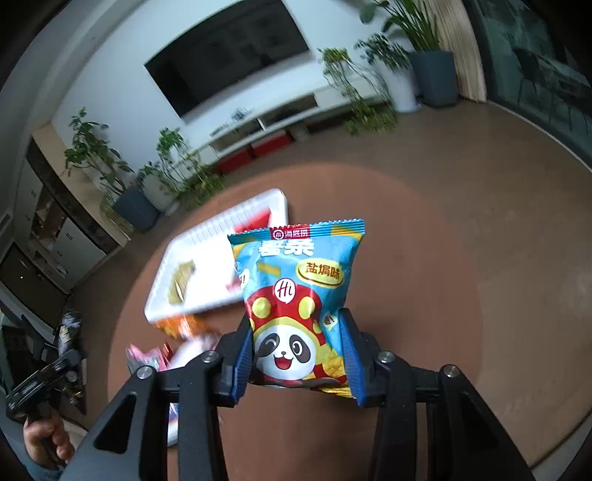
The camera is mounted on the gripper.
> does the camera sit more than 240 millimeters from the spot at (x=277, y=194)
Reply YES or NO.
YES
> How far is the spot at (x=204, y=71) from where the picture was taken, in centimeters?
140.2 centimeters
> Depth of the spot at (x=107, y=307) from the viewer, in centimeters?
165.7 centimeters
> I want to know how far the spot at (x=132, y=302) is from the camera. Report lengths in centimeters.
45.2 centimeters
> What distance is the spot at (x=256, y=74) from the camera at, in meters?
1.514 meters
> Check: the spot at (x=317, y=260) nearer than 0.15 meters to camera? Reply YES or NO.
YES
